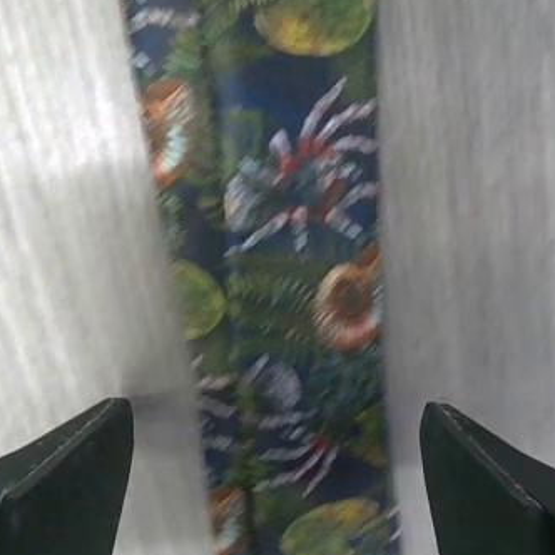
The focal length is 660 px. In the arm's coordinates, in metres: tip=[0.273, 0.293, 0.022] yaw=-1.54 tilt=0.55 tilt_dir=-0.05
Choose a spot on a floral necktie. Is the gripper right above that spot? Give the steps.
Floral necktie: at (251, 29)
Going straight down, the gripper lands at: (272, 415)
Gap right in the picture: about -0.005 m
Gap up in the picture: about 0.081 m
Picture right, in the arm's axes = (cos(yaw), sin(yaw)) = (cos(-1.54), sin(-1.54)) = (0.031, -1.000)
Picture up, in the arm's axes = (-sin(yaw), cos(yaw)) = (1.000, 0.031)
Move = gap right * picture right + gap up * picture up = -0.005 * (0.031, -1.000) + 0.081 * (1.000, 0.031) = (0.081, 0.008) m
New position = tip + move = (0.273, 0.293) + (0.081, 0.008) = (0.354, 0.301) m
Distance to move = sqrt(0.081^2 + 0.008^2) = 0.081 m
Lined up (within 0.02 m)? 0.081 >= 0.02, so no
